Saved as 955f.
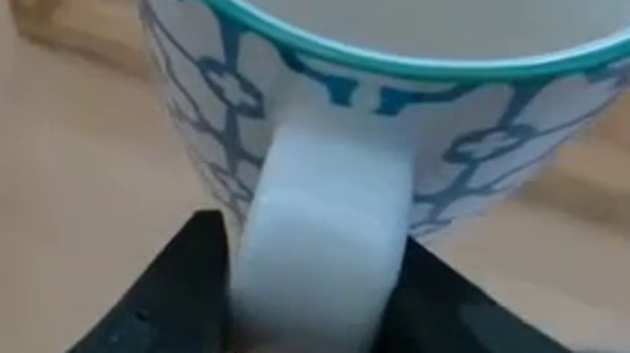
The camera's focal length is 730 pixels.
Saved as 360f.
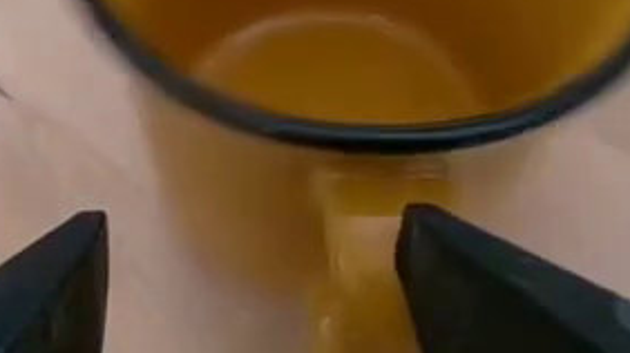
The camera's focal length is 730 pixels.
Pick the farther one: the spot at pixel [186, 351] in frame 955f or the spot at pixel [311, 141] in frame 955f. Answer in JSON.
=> {"value": "spot at pixel [311, 141] in frame 955f"}
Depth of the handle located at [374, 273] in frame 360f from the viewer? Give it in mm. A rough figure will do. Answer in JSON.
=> {"value_mm": 116}
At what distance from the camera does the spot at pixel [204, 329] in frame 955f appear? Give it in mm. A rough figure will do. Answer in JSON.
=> {"value_mm": 68}
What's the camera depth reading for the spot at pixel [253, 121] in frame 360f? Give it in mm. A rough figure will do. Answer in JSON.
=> {"value_mm": 118}
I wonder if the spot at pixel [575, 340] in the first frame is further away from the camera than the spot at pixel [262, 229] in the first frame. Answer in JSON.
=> {"value": true}
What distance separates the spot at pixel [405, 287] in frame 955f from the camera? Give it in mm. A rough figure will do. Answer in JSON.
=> {"value_mm": 81}
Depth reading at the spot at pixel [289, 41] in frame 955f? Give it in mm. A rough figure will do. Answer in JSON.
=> {"value_mm": 76}
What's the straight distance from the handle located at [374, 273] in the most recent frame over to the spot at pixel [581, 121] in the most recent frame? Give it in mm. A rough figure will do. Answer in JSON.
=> {"value_mm": 130}
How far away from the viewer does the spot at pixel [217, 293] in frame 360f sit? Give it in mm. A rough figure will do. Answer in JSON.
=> {"value_mm": 189}
